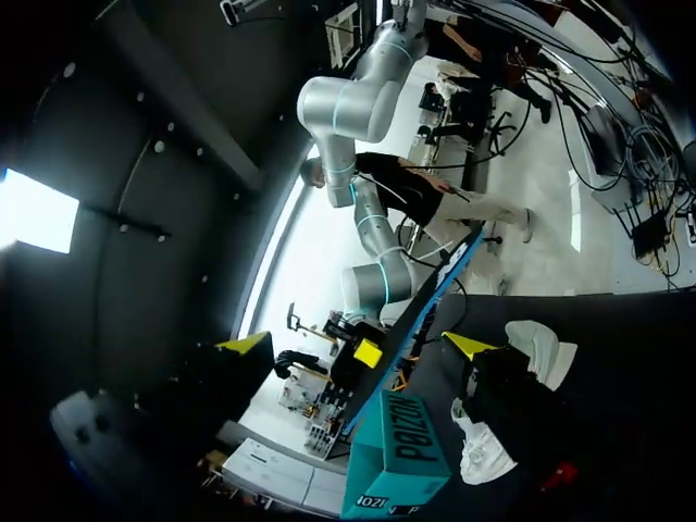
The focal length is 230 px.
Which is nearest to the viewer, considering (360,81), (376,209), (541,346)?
(541,346)

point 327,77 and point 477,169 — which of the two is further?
point 477,169

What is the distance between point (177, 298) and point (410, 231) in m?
3.490

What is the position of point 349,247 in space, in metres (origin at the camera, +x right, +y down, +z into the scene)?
(-0.051, -0.130, 3.477)

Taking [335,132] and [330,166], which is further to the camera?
[330,166]

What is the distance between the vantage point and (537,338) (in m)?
0.210

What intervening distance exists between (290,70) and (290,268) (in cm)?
356.8

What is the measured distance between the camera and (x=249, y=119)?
278.8cm

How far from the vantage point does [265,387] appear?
335.2cm

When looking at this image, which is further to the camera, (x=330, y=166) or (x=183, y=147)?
(x=183, y=147)

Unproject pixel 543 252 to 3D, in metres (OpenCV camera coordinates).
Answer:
(1.332, -0.022, 1.198)

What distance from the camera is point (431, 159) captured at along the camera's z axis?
10.442 ft

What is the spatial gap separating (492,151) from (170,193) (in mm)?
4069

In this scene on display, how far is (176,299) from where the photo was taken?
2.518 meters

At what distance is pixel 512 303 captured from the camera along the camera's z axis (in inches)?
16.10

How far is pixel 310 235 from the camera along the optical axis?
11.677 feet

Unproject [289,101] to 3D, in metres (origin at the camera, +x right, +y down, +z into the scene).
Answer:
(-1.188, -2.901, 3.486)

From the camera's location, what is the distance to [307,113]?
37.1cm

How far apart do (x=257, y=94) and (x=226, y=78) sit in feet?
2.431

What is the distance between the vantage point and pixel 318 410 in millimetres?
3165

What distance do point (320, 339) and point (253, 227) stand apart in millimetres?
2040

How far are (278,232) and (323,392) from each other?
2.433 m

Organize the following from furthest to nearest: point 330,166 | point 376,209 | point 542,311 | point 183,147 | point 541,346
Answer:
point 183,147 > point 376,209 > point 330,166 > point 542,311 > point 541,346
